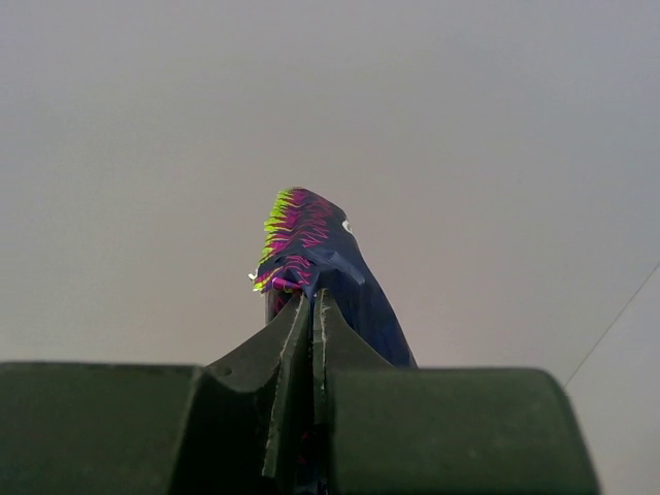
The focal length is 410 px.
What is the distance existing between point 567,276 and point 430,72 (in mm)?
301

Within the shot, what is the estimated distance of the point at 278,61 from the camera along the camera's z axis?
35.1 centimetres

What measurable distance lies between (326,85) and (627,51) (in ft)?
0.864

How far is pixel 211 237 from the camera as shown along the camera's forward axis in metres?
0.451

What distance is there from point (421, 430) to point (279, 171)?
0.394 m

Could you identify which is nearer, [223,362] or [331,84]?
[223,362]

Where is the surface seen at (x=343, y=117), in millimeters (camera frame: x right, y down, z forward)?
(13, -129, 379)

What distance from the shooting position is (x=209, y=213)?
0.434 meters

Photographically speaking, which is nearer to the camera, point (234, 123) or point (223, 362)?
point (223, 362)

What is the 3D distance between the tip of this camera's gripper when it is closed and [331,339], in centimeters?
5.5

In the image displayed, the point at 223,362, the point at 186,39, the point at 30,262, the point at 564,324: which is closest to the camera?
the point at 223,362

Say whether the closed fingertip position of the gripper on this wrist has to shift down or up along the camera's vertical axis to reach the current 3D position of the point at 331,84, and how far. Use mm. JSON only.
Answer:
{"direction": "up", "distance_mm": 169}

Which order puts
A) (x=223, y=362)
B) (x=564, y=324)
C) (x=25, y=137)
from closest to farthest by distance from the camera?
(x=223, y=362) < (x=25, y=137) < (x=564, y=324)

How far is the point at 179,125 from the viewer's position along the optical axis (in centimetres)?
38.2

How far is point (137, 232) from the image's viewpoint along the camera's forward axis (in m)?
0.447

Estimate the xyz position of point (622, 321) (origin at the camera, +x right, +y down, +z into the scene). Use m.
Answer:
(0.374, 0.087, 0.511)

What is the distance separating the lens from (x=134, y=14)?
330 millimetres

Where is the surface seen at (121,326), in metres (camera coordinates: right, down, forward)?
(-0.279, 0.097, 0.535)

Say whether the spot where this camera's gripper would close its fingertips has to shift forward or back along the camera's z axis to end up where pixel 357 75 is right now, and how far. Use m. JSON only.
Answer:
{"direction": "forward", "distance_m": 0.210}

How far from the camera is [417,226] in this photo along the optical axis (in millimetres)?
446

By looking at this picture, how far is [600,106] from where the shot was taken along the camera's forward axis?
37.3cm

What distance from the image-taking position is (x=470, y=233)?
451 mm

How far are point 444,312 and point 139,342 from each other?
416 millimetres

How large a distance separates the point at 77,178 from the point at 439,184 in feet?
1.219

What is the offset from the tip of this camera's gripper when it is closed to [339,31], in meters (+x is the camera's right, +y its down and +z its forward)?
(0.014, -0.204, 0.190)

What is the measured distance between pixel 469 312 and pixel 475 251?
0.100 m
